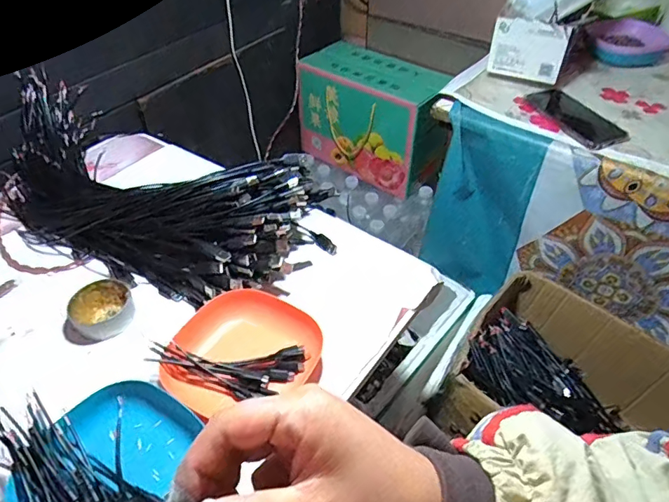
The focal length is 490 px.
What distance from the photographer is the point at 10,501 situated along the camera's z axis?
1.218 ft

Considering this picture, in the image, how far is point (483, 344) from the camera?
2.238ft

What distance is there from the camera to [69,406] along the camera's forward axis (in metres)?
0.42

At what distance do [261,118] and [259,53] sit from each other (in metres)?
0.13

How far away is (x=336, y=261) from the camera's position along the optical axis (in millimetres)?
586

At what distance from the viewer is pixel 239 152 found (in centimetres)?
102.1

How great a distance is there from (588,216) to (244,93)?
2.213ft

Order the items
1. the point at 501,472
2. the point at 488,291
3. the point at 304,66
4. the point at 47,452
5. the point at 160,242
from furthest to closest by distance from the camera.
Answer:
1. the point at 304,66
2. the point at 488,291
3. the point at 160,242
4. the point at 47,452
5. the point at 501,472

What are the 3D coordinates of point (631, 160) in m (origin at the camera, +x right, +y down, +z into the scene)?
(0.414, -0.126, 0.680)

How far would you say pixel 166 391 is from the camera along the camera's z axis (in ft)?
1.43

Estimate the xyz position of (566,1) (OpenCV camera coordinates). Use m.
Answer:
(0.365, -0.393, 0.767)

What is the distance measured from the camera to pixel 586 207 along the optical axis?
734 millimetres

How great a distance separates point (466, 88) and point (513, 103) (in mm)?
80

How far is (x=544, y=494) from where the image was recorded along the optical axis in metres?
0.25

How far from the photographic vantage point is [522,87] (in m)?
0.81

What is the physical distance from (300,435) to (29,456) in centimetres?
29.2

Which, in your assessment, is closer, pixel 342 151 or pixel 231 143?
pixel 231 143

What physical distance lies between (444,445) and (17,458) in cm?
33.8

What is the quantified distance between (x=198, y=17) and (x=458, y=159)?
1.677 feet

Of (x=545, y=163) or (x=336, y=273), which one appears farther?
(x=545, y=163)

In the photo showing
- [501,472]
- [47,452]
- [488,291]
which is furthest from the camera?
[488,291]

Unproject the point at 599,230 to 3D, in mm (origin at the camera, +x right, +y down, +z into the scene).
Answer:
(407, -32, 748)

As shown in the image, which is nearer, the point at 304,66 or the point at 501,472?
the point at 501,472
